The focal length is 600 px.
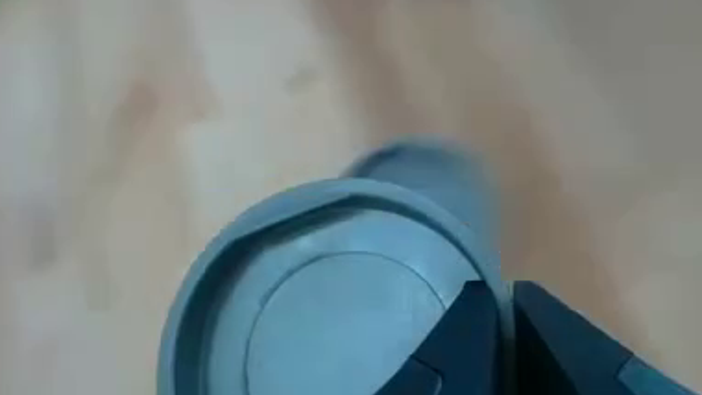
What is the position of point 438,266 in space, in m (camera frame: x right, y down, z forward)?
(0.017, 0.013, 0.111)

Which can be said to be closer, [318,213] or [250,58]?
[318,213]

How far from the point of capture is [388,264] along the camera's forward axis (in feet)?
0.374

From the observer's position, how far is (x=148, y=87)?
36.4 centimetres

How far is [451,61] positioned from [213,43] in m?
0.142

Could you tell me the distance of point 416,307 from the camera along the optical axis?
0.111 metres

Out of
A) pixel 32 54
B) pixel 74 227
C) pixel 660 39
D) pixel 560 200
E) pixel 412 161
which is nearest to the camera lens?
pixel 412 161

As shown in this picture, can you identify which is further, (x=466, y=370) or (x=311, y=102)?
(x=311, y=102)

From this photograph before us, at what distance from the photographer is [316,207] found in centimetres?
11.5

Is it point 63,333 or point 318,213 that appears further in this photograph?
point 63,333

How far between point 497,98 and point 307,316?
0.218 metres

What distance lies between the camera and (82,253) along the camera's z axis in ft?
1.078

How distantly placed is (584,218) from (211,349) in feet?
0.654

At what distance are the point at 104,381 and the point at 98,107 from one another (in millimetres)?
156

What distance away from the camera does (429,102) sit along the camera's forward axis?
12.33 inches

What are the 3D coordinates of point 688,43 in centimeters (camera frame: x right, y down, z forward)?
(17.4, -8.0, 28.7)

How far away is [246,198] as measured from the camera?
31.7 centimetres

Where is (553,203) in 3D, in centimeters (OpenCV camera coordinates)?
(9.6, 0.3, 27.2)

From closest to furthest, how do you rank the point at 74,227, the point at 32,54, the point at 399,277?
the point at 399,277, the point at 74,227, the point at 32,54

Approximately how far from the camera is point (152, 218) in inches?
12.85

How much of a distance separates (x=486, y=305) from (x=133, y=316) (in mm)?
251

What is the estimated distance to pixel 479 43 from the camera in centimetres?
32.0

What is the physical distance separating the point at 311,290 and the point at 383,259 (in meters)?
0.015
